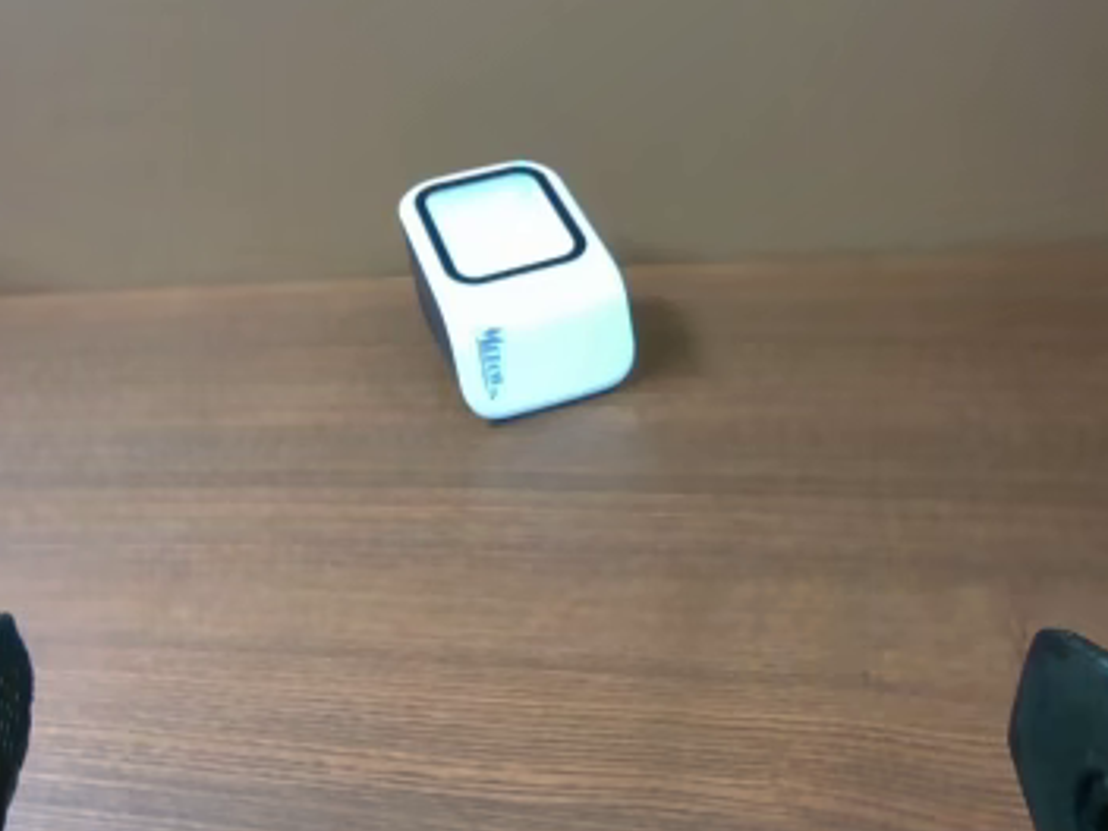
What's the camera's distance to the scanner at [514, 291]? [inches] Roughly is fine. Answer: 19 inches
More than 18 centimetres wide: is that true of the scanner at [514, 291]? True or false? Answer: false
